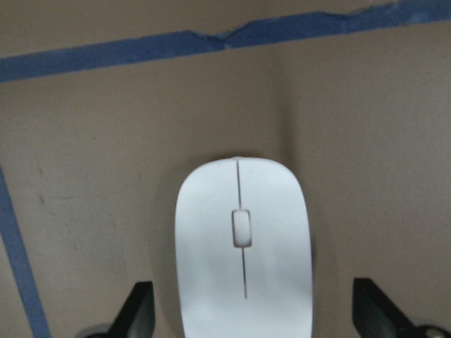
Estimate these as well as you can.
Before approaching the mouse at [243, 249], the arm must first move 0.5 cm to the left and 2.8 cm up.
